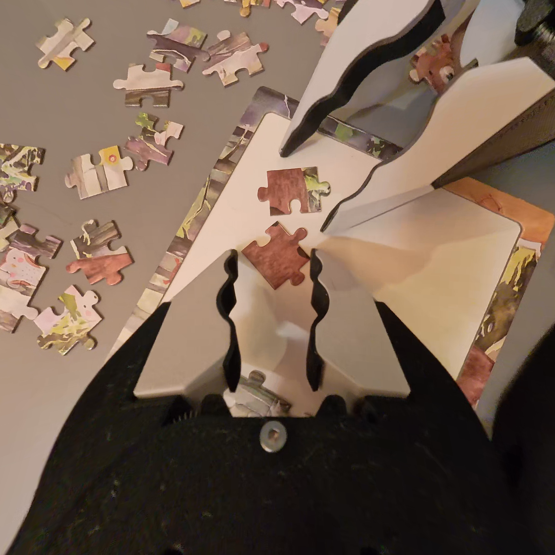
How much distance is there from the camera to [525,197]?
6.01 inches

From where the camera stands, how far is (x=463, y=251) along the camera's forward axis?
0.15 metres

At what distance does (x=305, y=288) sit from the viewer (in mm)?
151

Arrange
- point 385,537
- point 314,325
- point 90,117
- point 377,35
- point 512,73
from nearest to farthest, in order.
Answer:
point 385,537 → point 512,73 → point 377,35 → point 314,325 → point 90,117

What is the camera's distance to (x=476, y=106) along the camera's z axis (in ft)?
0.28

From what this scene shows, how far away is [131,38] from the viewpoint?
172 mm

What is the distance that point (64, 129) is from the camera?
0.548ft

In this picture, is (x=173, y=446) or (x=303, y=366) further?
(x=303, y=366)

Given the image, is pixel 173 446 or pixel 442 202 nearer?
pixel 173 446

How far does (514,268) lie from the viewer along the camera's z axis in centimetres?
14.8

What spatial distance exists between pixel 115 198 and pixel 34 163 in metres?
0.07

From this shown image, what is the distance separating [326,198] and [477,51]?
0.09 m

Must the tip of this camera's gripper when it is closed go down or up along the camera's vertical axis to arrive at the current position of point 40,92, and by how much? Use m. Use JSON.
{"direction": "up", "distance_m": 0.121}

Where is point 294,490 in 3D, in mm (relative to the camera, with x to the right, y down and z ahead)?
(3, 39, 43)

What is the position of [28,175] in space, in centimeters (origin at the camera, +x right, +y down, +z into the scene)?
(-17.5, -7.2, 16.3)

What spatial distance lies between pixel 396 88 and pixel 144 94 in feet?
0.59

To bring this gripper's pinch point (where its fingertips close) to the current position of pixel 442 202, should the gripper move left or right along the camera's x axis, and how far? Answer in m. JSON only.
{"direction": "right", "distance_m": 0.109}

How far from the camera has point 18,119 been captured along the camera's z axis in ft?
0.55

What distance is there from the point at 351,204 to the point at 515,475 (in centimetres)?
16.9

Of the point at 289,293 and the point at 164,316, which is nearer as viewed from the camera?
the point at 164,316

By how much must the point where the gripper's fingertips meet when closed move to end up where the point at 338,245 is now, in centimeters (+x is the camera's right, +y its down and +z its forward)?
(4.0, -0.6, 0.1)

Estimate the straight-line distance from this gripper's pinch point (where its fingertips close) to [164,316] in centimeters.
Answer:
8.3

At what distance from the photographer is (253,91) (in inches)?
6.56

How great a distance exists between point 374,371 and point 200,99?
8.00 inches

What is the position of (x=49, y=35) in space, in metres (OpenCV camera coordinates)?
(-0.170, -0.180, 0.173)

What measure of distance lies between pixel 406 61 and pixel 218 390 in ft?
0.77

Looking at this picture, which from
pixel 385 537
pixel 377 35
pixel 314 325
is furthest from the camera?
pixel 314 325
